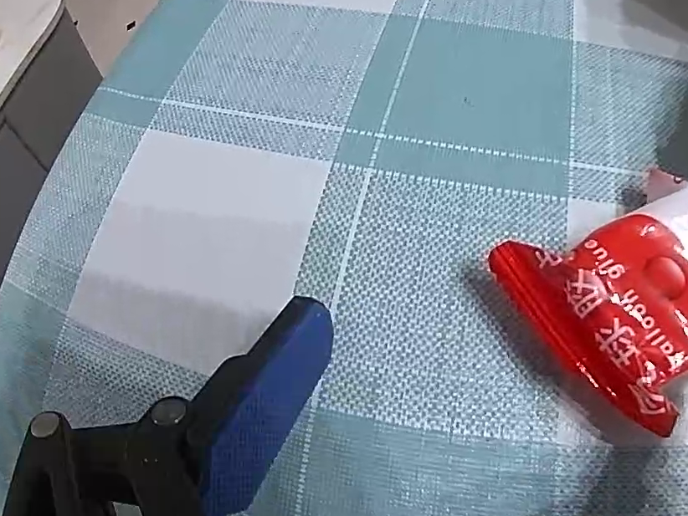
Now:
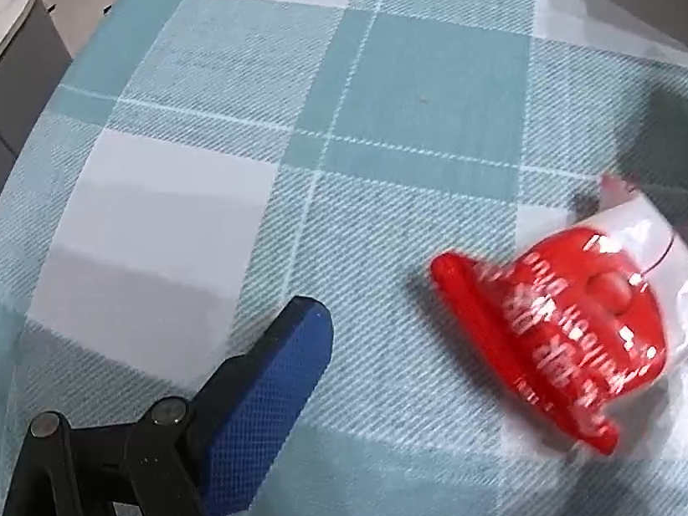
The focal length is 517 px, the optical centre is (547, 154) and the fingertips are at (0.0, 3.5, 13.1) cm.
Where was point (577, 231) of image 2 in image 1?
[633, 218]
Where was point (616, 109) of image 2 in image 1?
[657, 109]
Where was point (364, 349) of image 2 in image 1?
[420, 341]
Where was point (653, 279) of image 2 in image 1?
out of view
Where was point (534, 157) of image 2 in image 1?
[582, 155]
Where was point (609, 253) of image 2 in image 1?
[664, 238]
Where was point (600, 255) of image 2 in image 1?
[655, 240]
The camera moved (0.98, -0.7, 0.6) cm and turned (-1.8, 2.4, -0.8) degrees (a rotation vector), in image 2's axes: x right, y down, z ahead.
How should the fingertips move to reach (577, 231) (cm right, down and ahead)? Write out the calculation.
Match in image 1: (633, 218)
Lens distortion: small
With the camera's turn undone = (633, 218) rotated by (1.8, -2.4, 0.8) degrees = (610, 202)
Shift in x = 610 - 577 = 33 px
Pixels from centre = 610 - 547 = 63 px
Depth = (focal length · move right - pixels from centre · move ahead) / shift = (517 · 0.98 - 63 · 0.6) / 33 = (506.66 - 37.8) / 33 = 468.86 / 33 = 14.2 cm
Right of the camera = (x - centre x) · depth / focal length = (577 - 547) · 14.2 / 517 = 0.8 cm
Down from the camera = (y - centre y) · depth / focal length = (231 - 154) · 14.2 / 517 = 2.1 cm
Offset = (right, down, depth) - fingertips = (0.8, 2.1, 14.2) - (0.0, 3.5, 13.1) = (0.8, -1.4, 1.1) cm
Between the fingers? maybe
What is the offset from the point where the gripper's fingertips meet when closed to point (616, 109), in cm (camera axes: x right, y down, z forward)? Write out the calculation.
Match in image 1: (657, 109)
Lens distortion: too large to triangulate
Depth ≈ 20.9 cm
Right of the camera = (x - centre x) · depth / focal length = (616 - 547) · 20.9 / 517 = 2.8 cm
Down from the camera = (y - centre y) · depth / focal length = (109 - 154) · 20.9 / 517 = -1.8 cm
Offset = (right, down, depth) - fingertips = (2.8, -1.8, 20.9) - (0.0, 3.5, 13.1) = (2.8, -5.3, 7.8) cm
Between the fingers? no
